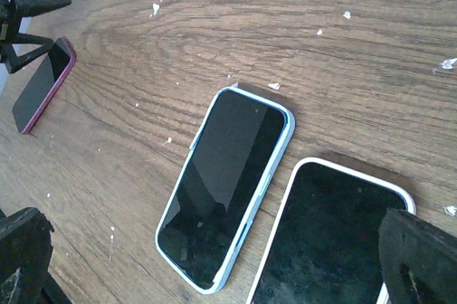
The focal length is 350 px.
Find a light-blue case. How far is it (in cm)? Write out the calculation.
Pixel: (224, 189)
Endpoints: (181, 275), (261, 97)
Apparent size = √((261 − 181)² + (275 − 97)²) = 195 px
Physical size ≈ 15.2 cm
Distance from the camera = focal length × physical size / apparent size = 350 × 15.2 / 195 = 27.3 cm
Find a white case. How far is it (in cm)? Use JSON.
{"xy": [328, 248], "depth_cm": 21.3}
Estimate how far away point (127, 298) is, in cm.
31.8
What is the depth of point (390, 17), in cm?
24.0
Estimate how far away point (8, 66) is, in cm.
49.6
